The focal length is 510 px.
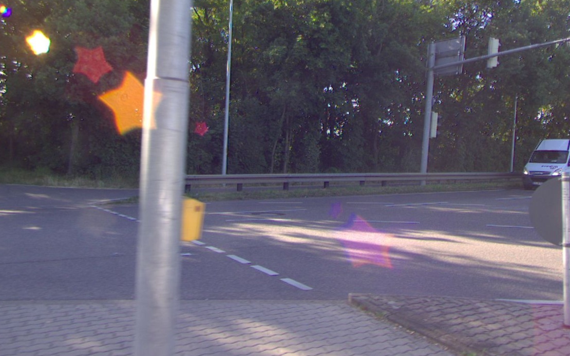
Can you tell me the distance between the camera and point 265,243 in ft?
25.7

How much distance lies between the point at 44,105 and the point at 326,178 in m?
12.2

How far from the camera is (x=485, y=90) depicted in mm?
33193

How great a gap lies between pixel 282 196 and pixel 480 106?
73.5ft

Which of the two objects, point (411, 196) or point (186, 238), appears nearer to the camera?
point (186, 238)

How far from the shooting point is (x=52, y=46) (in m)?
17.2

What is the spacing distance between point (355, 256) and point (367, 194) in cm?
1137

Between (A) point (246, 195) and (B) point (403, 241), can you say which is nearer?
(B) point (403, 241)

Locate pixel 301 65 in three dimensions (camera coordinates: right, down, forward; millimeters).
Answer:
(670, -4555, 21298)

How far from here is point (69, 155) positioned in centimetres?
1902

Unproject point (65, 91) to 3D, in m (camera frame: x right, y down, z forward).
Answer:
(-7.51, -2.84, 16.96)

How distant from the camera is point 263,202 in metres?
14.3

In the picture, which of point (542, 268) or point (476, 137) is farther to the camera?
point (476, 137)

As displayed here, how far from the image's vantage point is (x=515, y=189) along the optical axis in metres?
22.8

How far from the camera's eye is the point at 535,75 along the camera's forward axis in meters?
27.0

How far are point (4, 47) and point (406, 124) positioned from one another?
24284mm

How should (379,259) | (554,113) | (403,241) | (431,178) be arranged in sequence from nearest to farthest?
1. (379,259)
2. (403,241)
3. (431,178)
4. (554,113)

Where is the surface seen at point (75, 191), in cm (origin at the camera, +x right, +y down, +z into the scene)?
(-662, 40, 1576)

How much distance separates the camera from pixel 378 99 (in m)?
24.2

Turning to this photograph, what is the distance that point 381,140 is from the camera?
29745mm

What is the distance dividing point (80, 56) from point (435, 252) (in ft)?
46.0

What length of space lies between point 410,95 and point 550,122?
18765 mm

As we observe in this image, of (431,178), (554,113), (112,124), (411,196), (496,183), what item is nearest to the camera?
(411,196)
